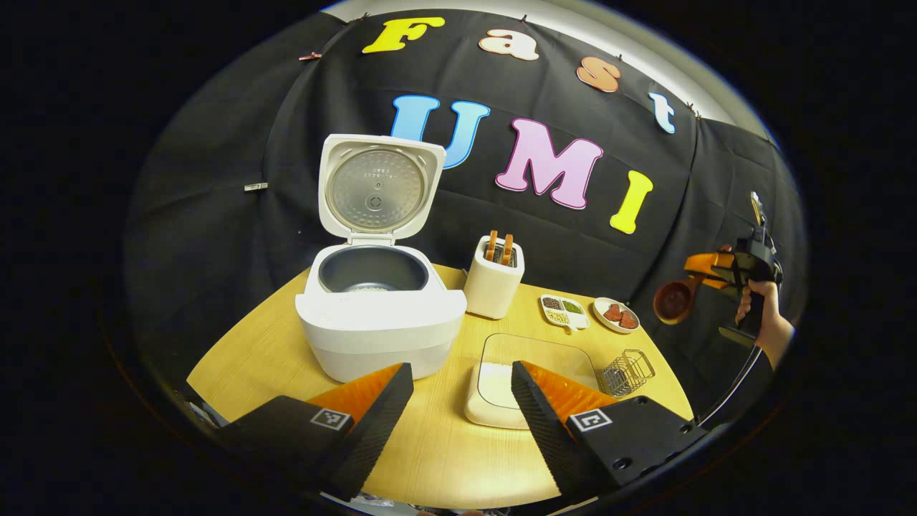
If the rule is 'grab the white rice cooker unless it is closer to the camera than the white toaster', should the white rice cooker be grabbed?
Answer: No.
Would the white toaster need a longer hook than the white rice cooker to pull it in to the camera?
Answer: Yes.
